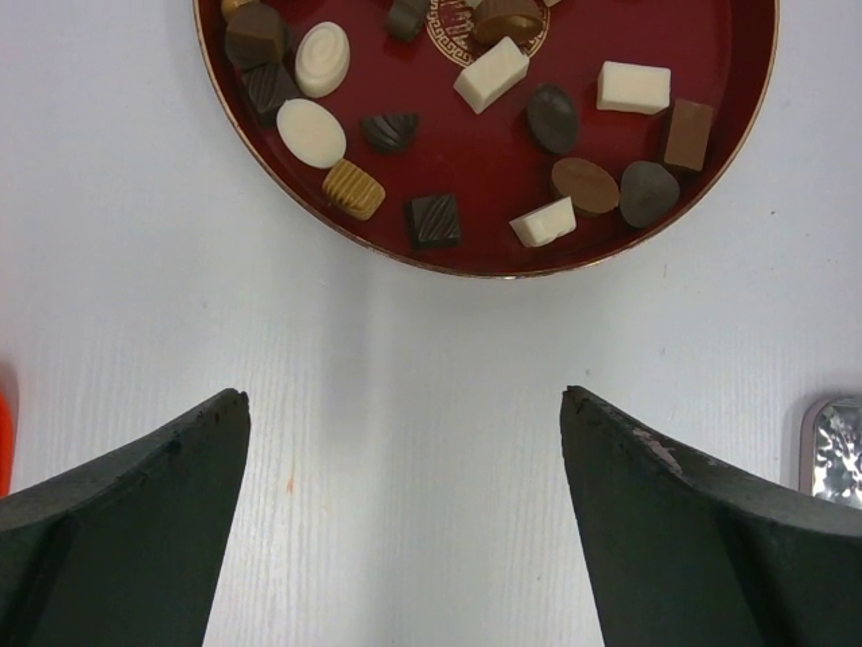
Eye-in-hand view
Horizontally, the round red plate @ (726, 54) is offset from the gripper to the right.
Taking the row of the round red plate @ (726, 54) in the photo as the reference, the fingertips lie below it.
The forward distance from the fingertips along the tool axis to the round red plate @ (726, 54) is 23.8 centimeters.
